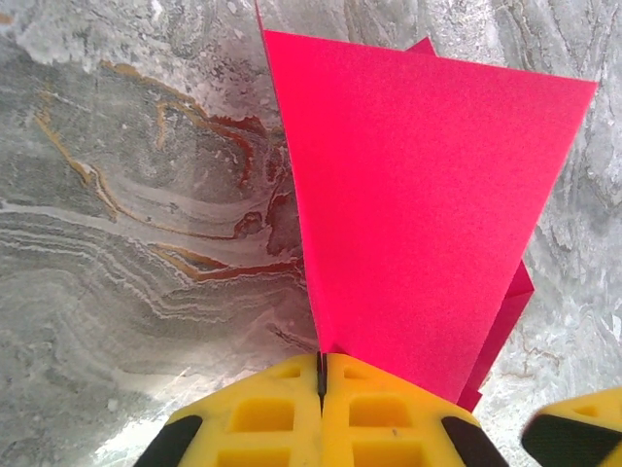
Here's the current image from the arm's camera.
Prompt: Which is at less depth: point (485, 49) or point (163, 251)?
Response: point (163, 251)

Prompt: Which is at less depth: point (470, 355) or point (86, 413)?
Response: point (86, 413)

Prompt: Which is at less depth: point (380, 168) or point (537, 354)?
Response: point (380, 168)

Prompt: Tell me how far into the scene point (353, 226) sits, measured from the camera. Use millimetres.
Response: about 106 millimeters

